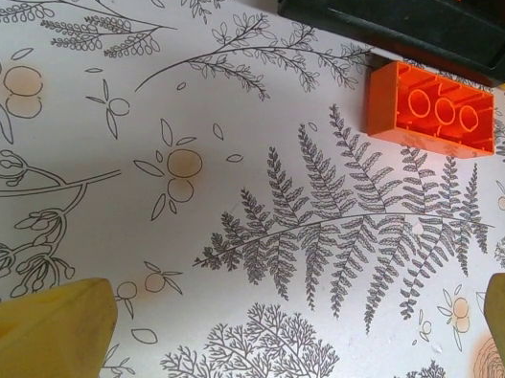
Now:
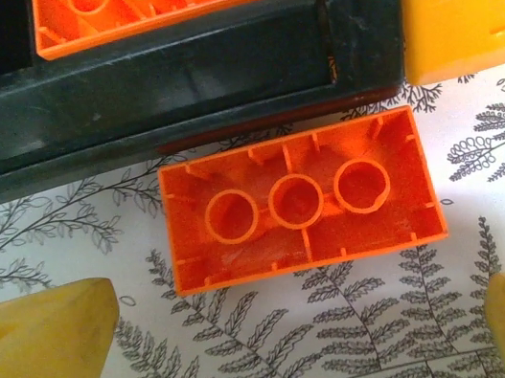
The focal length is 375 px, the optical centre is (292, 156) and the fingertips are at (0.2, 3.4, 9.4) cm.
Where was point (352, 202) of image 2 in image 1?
[464, 123]
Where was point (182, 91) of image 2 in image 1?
[443, 32]
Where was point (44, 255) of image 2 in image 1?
[264, 71]
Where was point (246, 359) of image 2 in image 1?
[368, 186]
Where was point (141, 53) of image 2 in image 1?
[451, 6]
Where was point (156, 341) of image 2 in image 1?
[324, 157]
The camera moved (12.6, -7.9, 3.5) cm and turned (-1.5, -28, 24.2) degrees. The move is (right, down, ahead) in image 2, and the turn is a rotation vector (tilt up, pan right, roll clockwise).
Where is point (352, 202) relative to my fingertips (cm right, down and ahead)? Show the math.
In image 1: (464, 123)
Lens distortion: small
Corrected for the turn = (464, 123) rotated by (1.5, 28, -24.2) degrees = (723, -55)
Shift in x = 723 - 352 = 371 px
Pixels from centre = 723 - 292 = 431 px
Depth = (focal length · move right - pixels from centre · move ahead) / shift = (375 · 12.6 - 431 · 3.5) / 371 = (4725 - 1508.5) / 371 = 3216.5 / 371 = 8.7 cm
Right of the camera = (x - centre x) · depth / focal length = (352 - 292) · 8.7 / 375 = 1.4 cm
Down from the camera = (y - centre y) · depth / focal length = (202 - 156) · 8.7 / 375 = 1.1 cm
From the fingertips = (right, down, depth) - fingertips = (1.4, 1.1, 8.7) - (0.2, 3.4, 9.4) = (1.2, -2.3, -0.7) cm
If I closed now, would that point be between the fingertips? no
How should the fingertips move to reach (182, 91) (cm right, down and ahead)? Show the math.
In image 1: (443, 32)
Lens distortion: small
Corrected for the turn = (443, 32) rotated by (1.5, 28, -24.2) degrees = (623, -146)
Shift in x = 623 - 182 = 441 px
Pixels from centre = 623 - 292 = 331 px
Depth = (focal length · move right - pixels from centre · move ahead) / shift = (375 · 12.6 - 331 · 3.5) / 441 = (4725 - 1158.5) / 441 = 3566.5 / 441 = 8.1 cm
Right of the camera = (x - centre x) · depth / focal length = (182 - 292) · 8.1 / 375 = -2.4 cm
Down from the camera = (y - centre y) · depth / focal length = (91 - 156) · 8.1 / 375 = -1.4 cm
From the fingertips = (right, down, depth) - fingertips = (-2.4, -1.4, 8.1) - (0.2, 3.4, 9.4) = (-2.6, -4.8, -1.3) cm
If I closed now, would that point be between the fingertips? no
